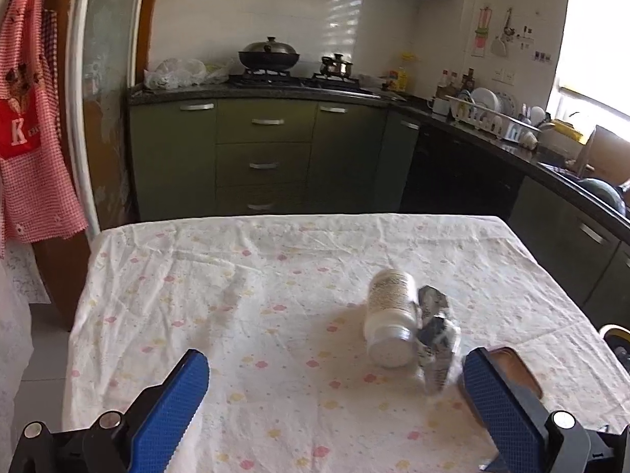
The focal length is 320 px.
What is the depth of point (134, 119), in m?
1.056
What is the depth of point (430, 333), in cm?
22.4
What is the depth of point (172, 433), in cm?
7.6
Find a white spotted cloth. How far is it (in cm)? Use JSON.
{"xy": [305, 444], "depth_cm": 19.1}
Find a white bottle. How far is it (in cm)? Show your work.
Location: (390, 326)
Opposite edges: (365, 318), (417, 318)
Size in pixels = 417 − 365 = 52 px
Physical size ≈ 4.2 cm
Depth = focal length × physical size ÷ size in pixels = 320 × 4.2 ÷ 52 = 25.8 cm
